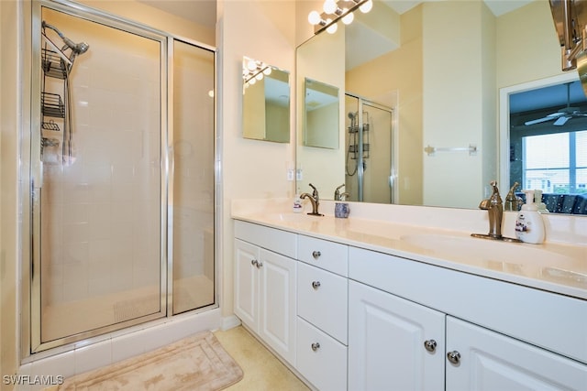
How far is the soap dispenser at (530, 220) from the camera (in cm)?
95.9
